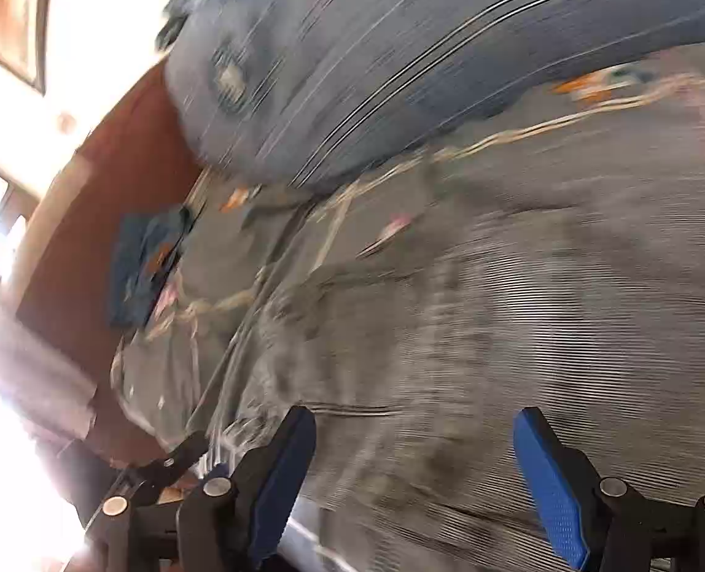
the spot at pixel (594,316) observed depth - 12.9 centimeters
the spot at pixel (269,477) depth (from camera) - 8.0 centimeters
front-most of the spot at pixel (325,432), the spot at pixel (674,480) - The spot at pixel (674,480)
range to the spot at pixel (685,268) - 10.6 centimeters
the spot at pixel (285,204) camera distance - 56.9 centimeters
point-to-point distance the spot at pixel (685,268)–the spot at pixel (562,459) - 9.9 centimeters
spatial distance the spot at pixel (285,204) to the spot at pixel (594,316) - 50.3 centimeters
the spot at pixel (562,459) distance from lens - 7.5 centimeters
